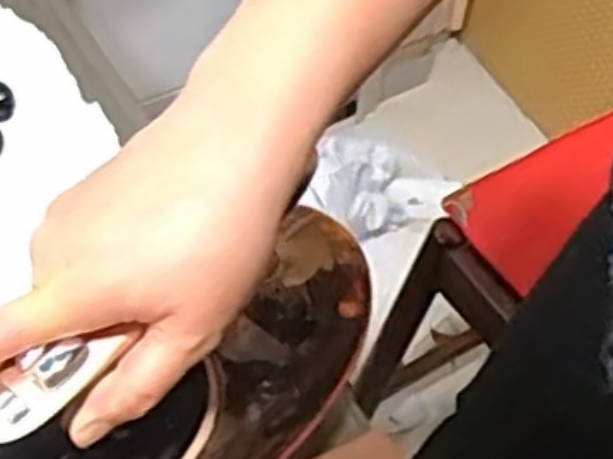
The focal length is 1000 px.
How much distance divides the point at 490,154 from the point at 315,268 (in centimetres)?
114.8

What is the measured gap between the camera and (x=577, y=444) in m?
0.81

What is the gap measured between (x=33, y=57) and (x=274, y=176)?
0.41 meters

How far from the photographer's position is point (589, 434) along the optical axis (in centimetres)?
80.3

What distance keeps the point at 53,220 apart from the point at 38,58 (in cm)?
37.1

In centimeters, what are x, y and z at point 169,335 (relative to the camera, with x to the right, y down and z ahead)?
(-4.8, 3.7, 34.6)

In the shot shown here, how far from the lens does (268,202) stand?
1.126ft

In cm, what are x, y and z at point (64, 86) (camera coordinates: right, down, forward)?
(-16.5, -9.8, 67.5)

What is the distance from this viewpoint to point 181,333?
346 millimetres

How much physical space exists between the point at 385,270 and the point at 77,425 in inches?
48.12

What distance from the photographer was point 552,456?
807 millimetres

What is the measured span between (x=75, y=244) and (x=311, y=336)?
149 millimetres

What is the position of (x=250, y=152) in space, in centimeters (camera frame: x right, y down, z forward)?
(-1.9, -2.6, 33.9)

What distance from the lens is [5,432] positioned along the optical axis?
13.40 inches

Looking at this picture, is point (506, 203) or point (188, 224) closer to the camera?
point (188, 224)

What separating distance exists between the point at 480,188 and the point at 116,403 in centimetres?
70.6

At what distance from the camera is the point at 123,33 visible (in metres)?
1.40

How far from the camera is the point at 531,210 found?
3.226ft

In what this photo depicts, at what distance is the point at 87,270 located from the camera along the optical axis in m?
0.34

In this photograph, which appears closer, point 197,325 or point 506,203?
point 197,325
